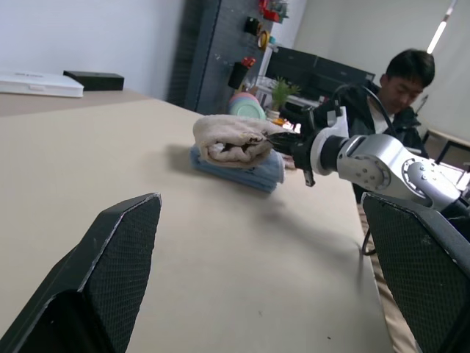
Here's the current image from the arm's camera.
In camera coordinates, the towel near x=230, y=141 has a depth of 44 cm.
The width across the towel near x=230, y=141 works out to 12 cm.
